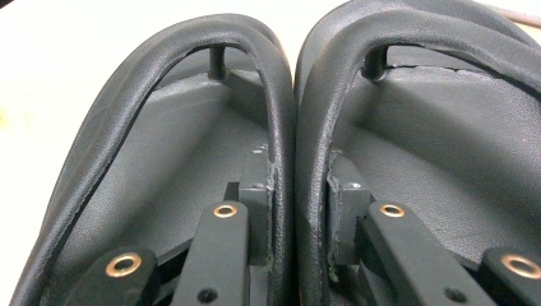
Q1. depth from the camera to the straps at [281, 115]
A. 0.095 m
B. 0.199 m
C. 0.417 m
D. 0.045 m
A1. A

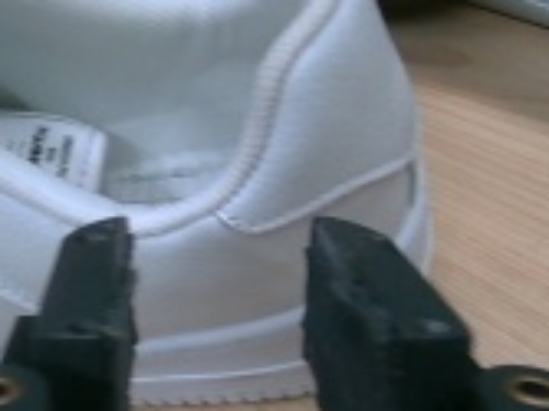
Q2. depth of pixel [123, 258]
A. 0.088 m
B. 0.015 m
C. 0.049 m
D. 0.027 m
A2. A

